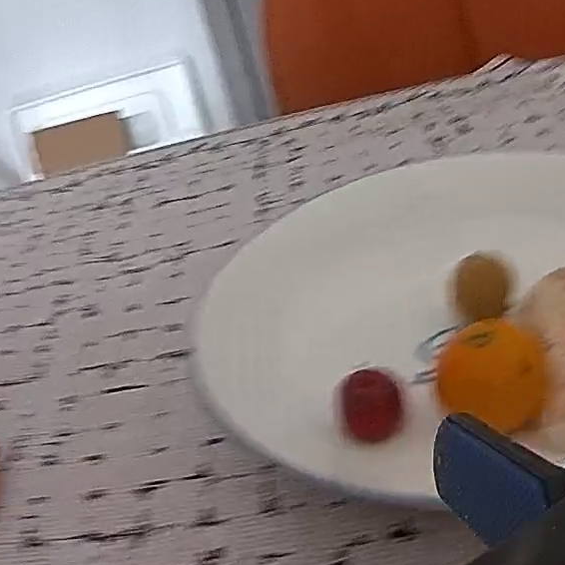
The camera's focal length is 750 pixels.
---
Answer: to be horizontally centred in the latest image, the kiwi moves left.
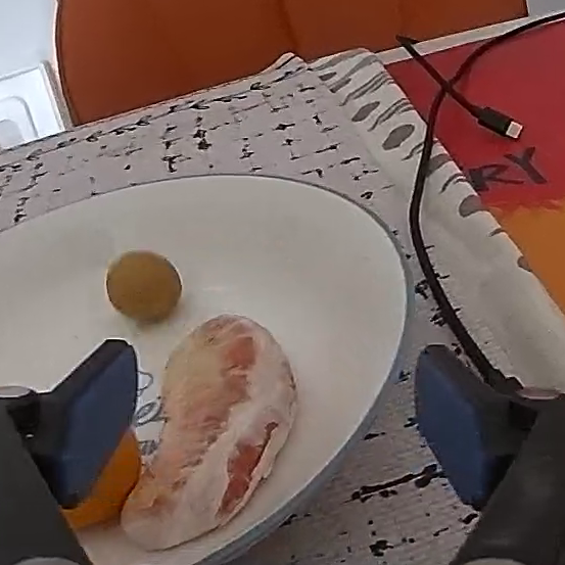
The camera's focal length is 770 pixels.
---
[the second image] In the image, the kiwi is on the left.
